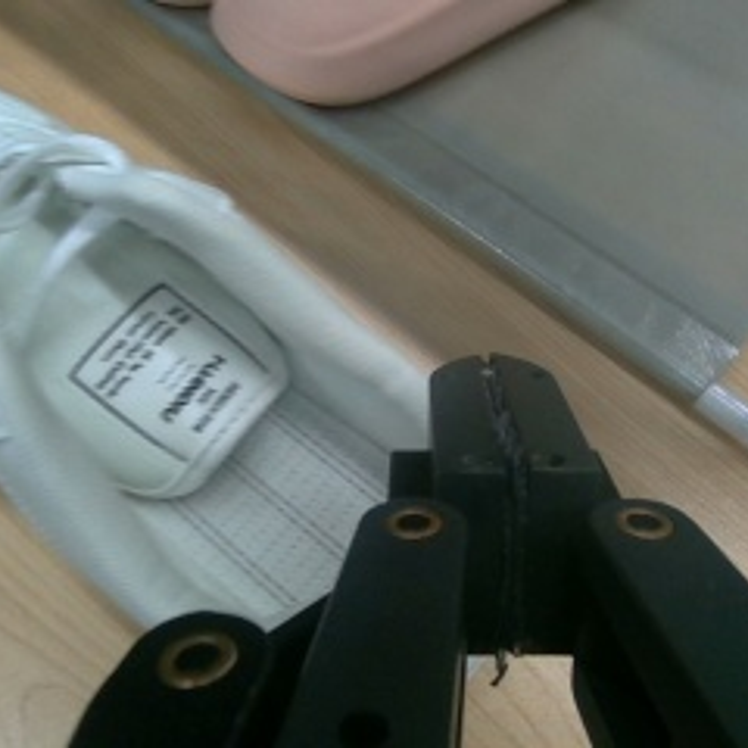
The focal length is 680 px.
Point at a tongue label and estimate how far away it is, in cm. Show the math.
Location: (169, 372)
Edge pixels: (114, 327), (233, 422)
Size in pixels = √((233 − 114)² + (422 − 327)²) = 152 px
Physical size ≈ 4.2 cm
Depth = focal length × physical size ÷ size in pixels = 680 × 4.2 ÷ 152 = 18.8 cm
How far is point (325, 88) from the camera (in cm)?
26.3
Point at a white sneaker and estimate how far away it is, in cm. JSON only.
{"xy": [91, 328], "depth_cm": 18.4}
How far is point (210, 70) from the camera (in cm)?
29.4
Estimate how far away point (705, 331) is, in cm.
23.5
